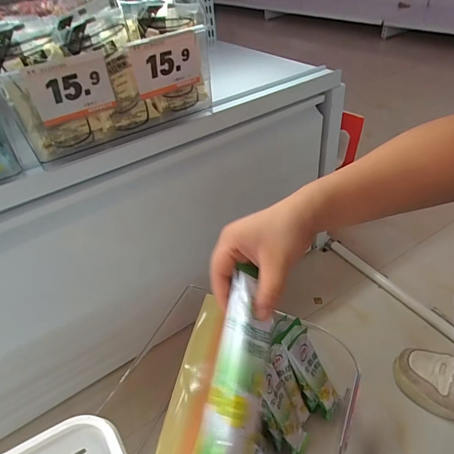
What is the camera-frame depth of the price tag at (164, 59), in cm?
40.3
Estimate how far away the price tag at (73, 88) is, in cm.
36.2
